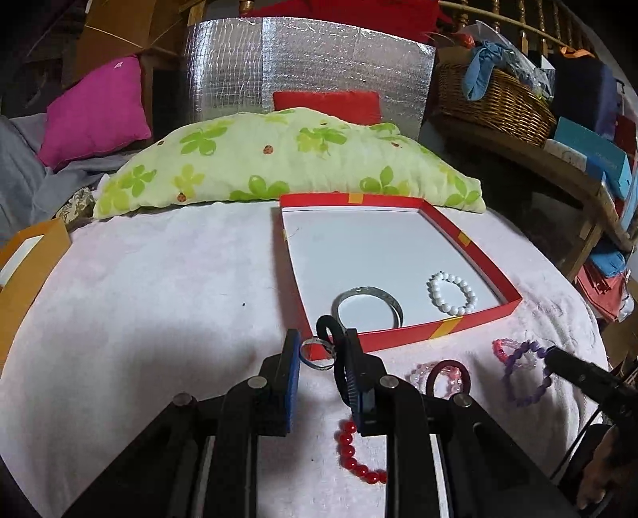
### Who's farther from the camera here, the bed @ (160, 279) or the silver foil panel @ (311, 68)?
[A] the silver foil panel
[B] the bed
[A] the silver foil panel

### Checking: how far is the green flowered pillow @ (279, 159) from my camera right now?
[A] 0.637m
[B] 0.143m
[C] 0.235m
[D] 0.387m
[D] 0.387m

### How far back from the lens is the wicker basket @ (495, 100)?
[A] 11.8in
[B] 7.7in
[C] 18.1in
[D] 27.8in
[C] 18.1in

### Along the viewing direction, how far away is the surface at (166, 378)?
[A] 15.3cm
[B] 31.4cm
[A] 15.3cm

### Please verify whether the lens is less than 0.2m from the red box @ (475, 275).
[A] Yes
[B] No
[B] No

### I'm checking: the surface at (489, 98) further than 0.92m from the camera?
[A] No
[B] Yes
[A] No

